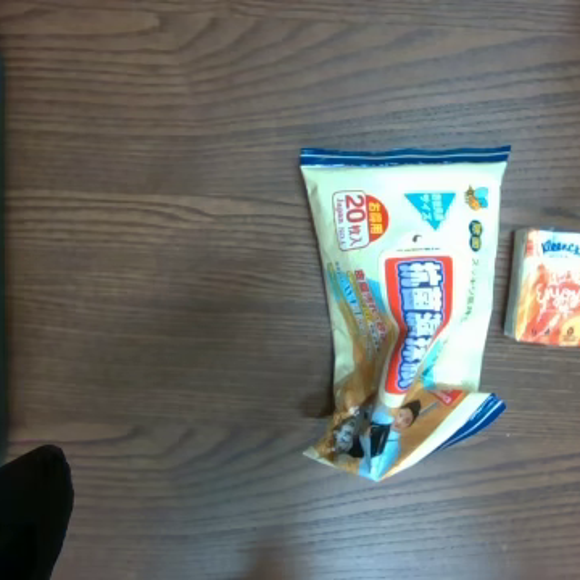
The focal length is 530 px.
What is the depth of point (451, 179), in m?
0.334
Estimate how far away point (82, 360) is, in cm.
36.2
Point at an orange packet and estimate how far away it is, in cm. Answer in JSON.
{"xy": [550, 313], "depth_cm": 34.0}
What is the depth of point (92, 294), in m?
0.360
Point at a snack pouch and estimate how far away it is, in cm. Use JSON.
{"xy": [403, 202], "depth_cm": 32.7}
